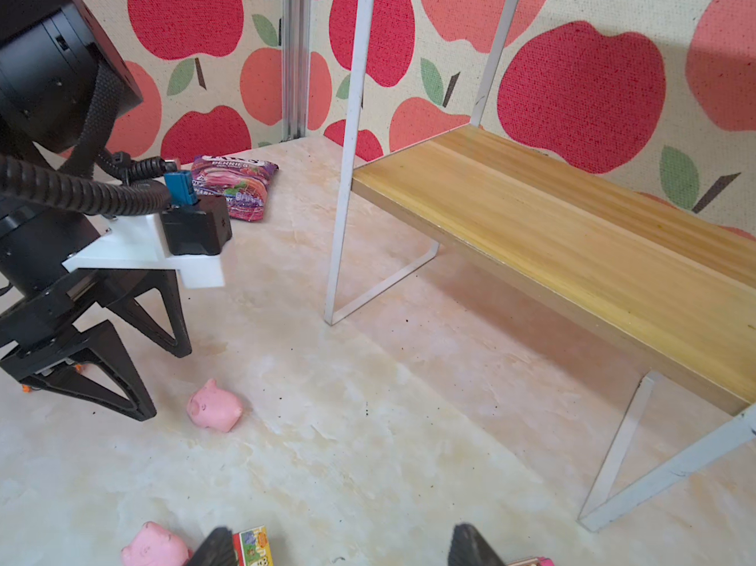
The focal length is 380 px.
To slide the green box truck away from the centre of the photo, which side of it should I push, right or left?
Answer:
Right.
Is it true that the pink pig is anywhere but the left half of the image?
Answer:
No.
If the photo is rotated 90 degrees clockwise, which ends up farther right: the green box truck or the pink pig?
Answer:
The pink pig.
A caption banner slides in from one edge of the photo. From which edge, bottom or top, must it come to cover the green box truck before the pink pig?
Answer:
Bottom.
